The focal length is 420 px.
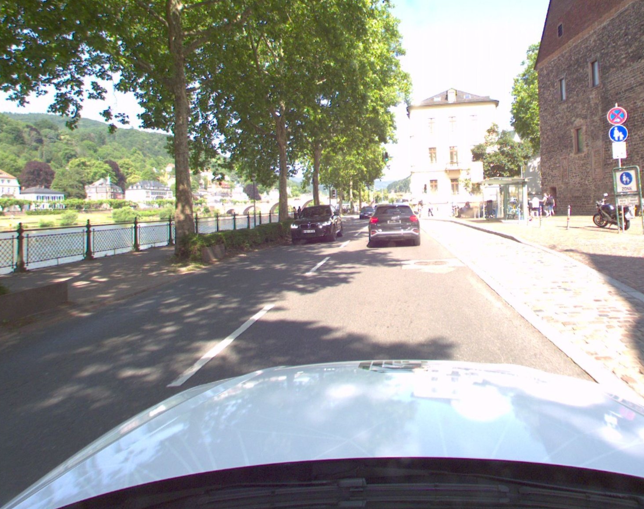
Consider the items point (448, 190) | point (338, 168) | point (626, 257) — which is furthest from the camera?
point (338, 168)

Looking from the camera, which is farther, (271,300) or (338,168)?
(338,168)

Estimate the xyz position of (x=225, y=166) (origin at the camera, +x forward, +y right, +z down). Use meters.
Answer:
(29.39, -6.27, -5.92)

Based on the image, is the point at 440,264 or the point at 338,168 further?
the point at 338,168

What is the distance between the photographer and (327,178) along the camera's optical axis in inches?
2375

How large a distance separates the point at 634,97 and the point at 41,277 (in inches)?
1233

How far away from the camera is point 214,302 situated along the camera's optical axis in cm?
778

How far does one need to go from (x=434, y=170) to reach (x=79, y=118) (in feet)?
140

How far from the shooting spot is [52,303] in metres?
8.19

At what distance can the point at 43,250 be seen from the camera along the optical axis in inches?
528

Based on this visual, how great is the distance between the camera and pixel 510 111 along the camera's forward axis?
2256 inches

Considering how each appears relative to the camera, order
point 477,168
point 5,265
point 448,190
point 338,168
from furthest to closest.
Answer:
point 338,168, point 448,190, point 477,168, point 5,265

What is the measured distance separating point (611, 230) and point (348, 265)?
10257mm

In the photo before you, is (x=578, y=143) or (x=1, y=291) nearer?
(x=1, y=291)

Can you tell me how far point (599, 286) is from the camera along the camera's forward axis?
20.5ft

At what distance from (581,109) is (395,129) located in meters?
15.7

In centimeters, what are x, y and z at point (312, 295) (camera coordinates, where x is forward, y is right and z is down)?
(747, -10, 67)

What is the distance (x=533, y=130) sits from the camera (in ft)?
179

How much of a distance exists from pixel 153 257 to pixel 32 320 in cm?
800

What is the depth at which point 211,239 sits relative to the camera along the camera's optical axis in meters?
14.2

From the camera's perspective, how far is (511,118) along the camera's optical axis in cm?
5903

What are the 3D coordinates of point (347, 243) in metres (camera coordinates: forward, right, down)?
(17.16, 1.11, -0.47)

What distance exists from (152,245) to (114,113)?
543 centimetres
